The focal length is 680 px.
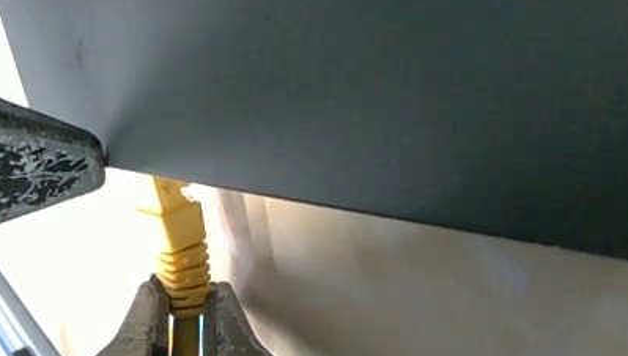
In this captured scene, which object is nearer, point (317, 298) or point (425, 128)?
point (425, 128)

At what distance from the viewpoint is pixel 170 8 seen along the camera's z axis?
8.5 cm

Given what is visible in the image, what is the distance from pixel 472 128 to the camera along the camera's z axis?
0.214ft

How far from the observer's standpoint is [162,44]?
9.0cm

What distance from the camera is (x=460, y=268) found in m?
0.09

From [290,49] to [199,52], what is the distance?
1.6 cm

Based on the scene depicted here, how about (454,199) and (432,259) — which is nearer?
(454,199)

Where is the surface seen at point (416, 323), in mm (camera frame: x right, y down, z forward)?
(15, 22, 103)

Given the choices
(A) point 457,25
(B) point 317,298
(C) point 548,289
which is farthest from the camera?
(B) point 317,298

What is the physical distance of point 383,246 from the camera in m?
0.10

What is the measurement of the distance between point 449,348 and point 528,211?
3.9 centimetres

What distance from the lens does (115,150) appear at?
0.371 ft

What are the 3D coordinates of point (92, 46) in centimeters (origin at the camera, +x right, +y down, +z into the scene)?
(-3.5, -2.1, 10.4)

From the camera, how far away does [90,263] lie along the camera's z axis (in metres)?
0.23

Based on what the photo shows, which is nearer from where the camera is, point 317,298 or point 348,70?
point 348,70

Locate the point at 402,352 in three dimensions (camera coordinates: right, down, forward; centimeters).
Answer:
(1.3, 2.7, 10.8)

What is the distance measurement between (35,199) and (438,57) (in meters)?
0.07

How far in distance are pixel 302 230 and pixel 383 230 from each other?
2.1cm

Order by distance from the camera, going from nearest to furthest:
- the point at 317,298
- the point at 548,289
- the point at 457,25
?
the point at 457,25 < the point at 548,289 < the point at 317,298

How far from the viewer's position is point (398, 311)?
0.11 meters

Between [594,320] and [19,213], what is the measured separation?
87mm

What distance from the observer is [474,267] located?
91mm

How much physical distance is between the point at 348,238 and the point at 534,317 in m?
0.03
